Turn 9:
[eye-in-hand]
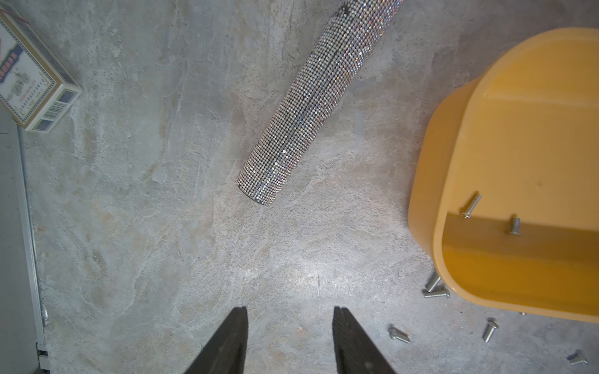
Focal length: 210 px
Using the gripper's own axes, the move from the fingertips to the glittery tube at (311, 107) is 0.6 inches to the right, 2.9 inches up and 4.2 inches forward.
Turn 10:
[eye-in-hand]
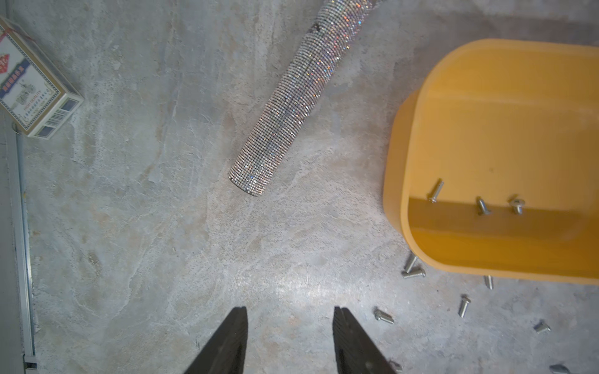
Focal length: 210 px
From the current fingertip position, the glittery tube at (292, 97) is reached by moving 0.0 inches to the right, 3.1 inches up and 5.3 inches forward.
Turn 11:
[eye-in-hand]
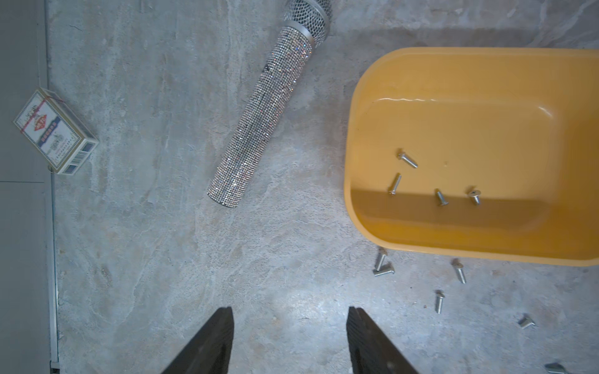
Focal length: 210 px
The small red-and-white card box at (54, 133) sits 14.0 inches from the gripper's fingertips.
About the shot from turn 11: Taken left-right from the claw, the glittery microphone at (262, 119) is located 1.2 inches to the left.
